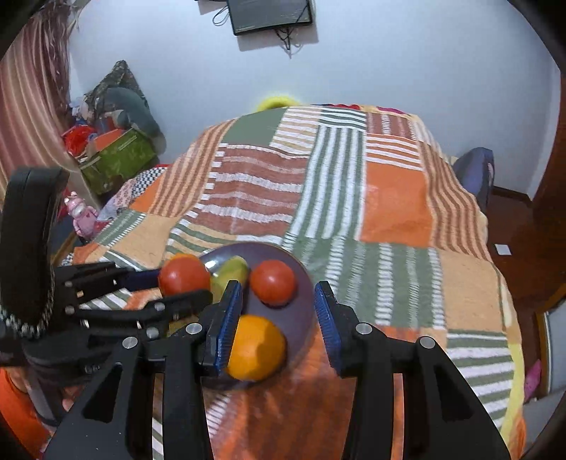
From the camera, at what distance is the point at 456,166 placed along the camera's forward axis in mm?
913

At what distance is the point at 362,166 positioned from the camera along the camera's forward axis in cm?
35.9

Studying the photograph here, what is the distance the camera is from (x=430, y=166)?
1.111 feet

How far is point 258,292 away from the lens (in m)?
0.223

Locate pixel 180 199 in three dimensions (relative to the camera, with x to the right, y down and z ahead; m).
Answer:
(-0.195, -0.072, 0.412)

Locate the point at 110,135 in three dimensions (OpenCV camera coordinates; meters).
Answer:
(-1.062, -0.634, 0.989)

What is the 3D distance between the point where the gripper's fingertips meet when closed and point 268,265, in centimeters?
9.8

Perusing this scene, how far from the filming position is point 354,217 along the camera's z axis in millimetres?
318

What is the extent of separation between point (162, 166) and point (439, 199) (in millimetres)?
899

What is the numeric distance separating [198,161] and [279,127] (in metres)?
0.192

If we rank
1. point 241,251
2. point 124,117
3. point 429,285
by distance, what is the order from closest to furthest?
point 429,285, point 241,251, point 124,117

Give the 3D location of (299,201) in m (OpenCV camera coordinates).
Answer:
(0.037, -0.054, 0.359)

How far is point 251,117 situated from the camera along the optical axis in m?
0.470

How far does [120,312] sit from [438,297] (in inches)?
11.63

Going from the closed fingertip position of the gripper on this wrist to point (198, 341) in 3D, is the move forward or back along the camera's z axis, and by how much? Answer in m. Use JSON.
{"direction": "back", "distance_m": 0.058}

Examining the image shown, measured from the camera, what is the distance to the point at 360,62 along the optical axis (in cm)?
78.1

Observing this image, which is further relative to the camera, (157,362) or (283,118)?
(283,118)

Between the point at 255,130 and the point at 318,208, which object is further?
the point at 255,130

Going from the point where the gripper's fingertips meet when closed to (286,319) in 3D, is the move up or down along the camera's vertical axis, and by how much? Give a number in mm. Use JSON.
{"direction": "down", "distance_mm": 54}

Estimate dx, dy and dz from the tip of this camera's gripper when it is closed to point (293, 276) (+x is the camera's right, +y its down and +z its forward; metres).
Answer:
(0.016, 0.007, 0.098)

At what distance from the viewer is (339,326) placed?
3.08 inches

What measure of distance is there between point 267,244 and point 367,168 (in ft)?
0.745

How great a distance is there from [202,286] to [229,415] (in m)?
0.131

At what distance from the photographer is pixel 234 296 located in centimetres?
10.2

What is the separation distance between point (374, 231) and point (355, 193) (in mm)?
77

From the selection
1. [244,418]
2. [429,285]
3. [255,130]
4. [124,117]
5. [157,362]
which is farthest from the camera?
[124,117]
